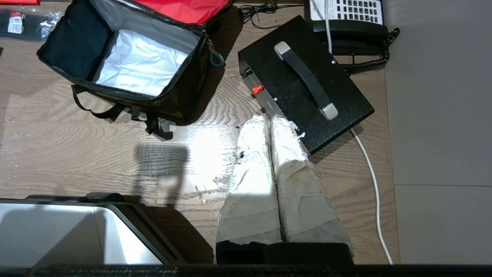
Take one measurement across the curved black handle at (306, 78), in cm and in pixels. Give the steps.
Actual size ≈ 20.3 cm
Edges: (279, 43), (335, 116)
Size in the image = sqrt((335 - 279)^2 + (116 - 43)^2) = 92 px
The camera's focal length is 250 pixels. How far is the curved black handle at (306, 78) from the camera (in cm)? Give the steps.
Distance = focal length * actual size / size in the image = 250 * 20.3 / 92 = 55.2 cm
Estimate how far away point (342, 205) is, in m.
0.633
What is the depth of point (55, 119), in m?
0.669
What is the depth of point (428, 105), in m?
0.522
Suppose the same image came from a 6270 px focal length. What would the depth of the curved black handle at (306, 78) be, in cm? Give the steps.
Distance = focal length * actual size / size in the image = 6270 * 20.3 / 92 = 1383.5 cm
